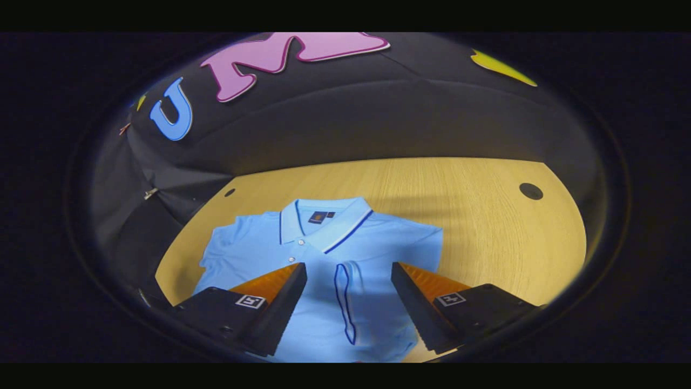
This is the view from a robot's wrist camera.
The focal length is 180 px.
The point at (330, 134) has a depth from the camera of 40cm.
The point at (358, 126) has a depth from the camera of 36cm.
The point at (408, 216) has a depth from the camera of 28cm.
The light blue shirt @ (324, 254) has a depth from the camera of 26cm.
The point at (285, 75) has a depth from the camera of 25cm.
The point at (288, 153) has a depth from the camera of 49cm.
